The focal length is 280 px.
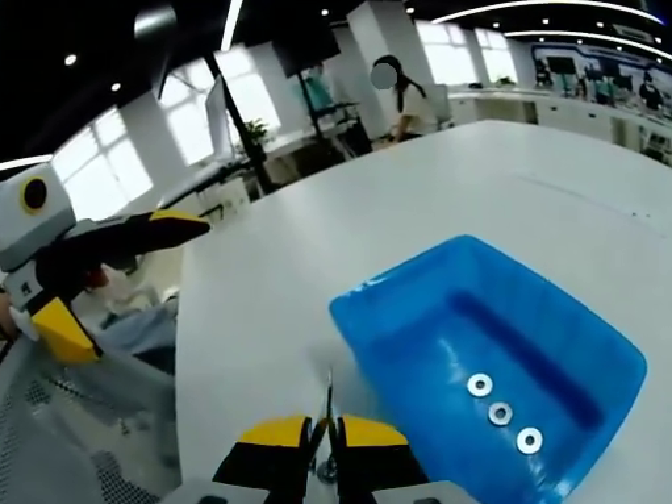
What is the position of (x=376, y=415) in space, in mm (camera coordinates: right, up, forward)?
(27, -101, 151)

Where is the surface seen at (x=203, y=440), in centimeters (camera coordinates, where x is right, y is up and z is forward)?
(-10.0, -14.0, 15.7)

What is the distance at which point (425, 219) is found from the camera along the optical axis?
0.347 meters

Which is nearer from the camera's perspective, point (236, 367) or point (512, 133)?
point (236, 367)

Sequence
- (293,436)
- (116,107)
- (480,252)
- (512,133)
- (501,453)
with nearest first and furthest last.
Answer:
(293,436) → (501,453) → (480,252) → (512,133) → (116,107)

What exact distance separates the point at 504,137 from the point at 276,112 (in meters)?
4.007

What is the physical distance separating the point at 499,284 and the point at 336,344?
0.134 m

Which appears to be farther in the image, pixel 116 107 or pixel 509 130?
pixel 116 107

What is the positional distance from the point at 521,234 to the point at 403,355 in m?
0.204

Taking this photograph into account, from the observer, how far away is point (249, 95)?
3.643 metres

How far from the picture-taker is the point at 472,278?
19.7 centimetres

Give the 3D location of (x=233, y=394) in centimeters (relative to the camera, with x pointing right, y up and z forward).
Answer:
(-8.3, -11.4, 19.3)

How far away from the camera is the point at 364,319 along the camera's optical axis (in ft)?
0.610

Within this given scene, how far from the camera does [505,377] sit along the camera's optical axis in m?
0.141

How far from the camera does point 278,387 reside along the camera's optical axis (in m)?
0.190

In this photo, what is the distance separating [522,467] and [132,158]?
4.685 m

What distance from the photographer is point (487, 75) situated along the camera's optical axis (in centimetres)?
437.7

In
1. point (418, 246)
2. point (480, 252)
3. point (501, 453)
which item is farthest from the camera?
point (418, 246)

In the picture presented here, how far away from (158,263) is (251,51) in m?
3.464

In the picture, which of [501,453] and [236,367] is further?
[236,367]

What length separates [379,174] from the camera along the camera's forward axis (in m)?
0.569

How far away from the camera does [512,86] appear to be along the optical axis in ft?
12.253

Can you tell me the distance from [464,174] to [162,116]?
14.282 feet
